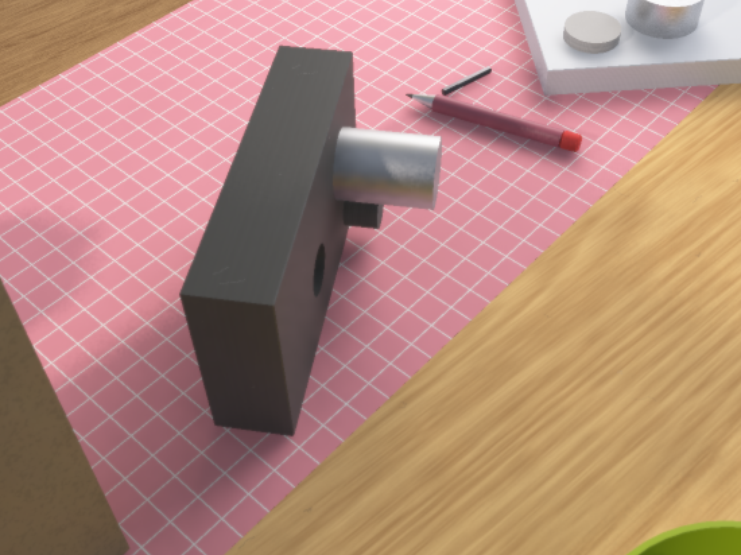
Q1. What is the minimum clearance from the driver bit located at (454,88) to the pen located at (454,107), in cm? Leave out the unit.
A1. 0.8

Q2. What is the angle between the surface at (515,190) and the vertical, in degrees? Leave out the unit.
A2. 90

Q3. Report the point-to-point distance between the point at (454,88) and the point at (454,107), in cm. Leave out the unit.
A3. 2.4

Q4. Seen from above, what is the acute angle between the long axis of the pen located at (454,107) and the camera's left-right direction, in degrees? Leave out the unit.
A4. 26

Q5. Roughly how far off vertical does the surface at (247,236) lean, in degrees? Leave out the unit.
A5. 90

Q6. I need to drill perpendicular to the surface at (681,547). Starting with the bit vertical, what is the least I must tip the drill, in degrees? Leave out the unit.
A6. 87

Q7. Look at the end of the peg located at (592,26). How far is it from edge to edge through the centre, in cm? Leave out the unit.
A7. 3.1

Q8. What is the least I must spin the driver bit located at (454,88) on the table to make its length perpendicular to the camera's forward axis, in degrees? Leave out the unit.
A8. 36

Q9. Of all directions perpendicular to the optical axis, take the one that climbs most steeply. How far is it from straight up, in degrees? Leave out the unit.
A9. 49

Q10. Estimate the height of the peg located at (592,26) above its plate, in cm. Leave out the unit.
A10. 0.7

